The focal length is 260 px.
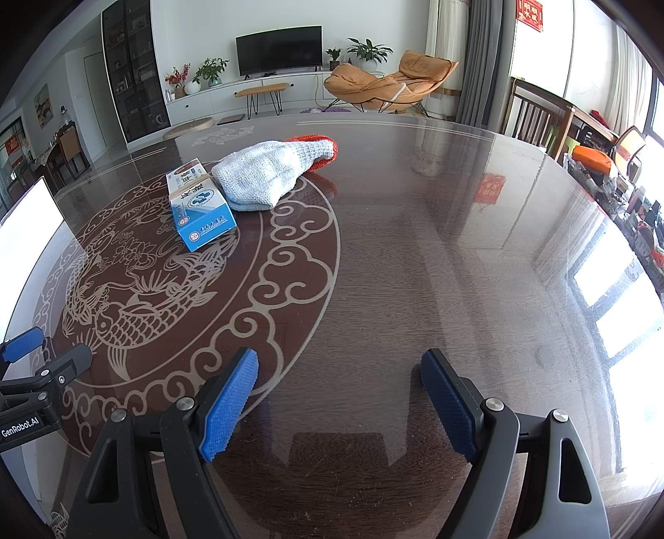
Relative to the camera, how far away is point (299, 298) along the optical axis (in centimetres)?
14.6

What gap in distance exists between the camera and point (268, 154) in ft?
0.60

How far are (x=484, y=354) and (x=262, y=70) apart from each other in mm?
3082

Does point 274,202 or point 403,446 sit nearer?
point 403,446

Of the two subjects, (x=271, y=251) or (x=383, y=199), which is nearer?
(x=271, y=251)

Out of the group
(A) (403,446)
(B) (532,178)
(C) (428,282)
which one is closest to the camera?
(A) (403,446)

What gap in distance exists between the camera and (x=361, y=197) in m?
0.21

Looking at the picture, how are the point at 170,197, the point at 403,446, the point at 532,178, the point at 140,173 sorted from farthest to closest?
the point at 140,173 > the point at 532,178 > the point at 170,197 > the point at 403,446

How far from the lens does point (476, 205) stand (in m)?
0.21

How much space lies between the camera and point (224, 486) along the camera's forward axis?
81 mm

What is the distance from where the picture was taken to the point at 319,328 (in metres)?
0.13

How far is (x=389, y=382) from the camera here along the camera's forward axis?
4.55 inches

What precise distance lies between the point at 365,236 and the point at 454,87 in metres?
2.75

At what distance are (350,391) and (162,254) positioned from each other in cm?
17.5

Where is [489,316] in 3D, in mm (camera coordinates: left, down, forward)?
(-95, 20, 136)

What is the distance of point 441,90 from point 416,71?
68.8 cm

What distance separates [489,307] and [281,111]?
9.086ft

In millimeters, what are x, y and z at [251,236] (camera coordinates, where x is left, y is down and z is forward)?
(62, -35, 180)

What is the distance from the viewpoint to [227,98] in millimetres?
2008

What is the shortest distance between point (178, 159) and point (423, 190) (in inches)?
13.52

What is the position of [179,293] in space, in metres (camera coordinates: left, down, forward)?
(0.105, 0.006, 0.149)

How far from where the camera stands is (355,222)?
0.616 ft

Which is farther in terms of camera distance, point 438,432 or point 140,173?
point 140,173
